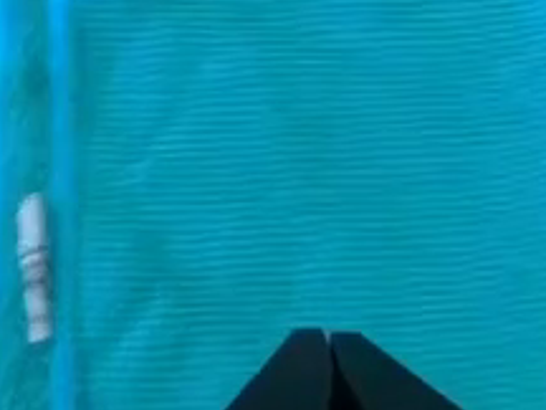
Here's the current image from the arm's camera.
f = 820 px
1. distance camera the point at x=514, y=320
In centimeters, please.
16 cm
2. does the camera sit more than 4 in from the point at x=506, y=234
yep
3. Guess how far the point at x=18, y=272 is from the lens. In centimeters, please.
16 cm
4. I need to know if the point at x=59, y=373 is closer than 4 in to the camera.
nope
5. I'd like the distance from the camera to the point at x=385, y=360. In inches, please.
4 in
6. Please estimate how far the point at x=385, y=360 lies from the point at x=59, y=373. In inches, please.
3 in
